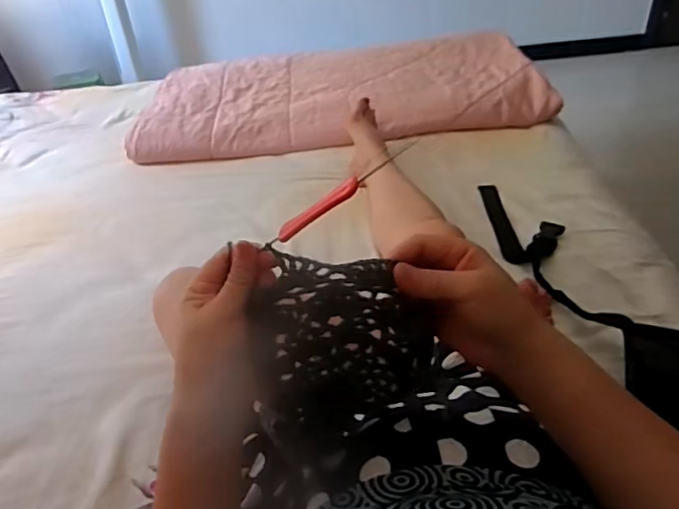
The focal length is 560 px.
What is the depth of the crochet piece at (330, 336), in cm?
39.3
